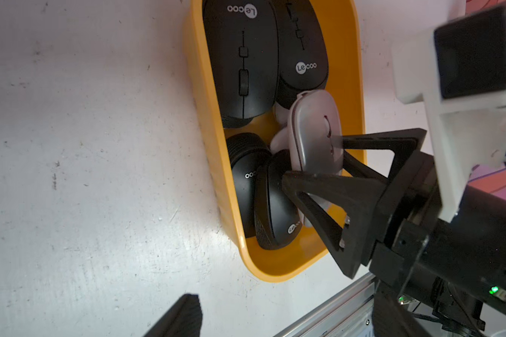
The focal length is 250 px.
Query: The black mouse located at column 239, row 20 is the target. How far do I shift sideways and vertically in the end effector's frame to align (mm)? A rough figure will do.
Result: left 31 millimetres, up 94 millimetres
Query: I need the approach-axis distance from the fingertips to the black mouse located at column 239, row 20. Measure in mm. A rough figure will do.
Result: 139 millimetres
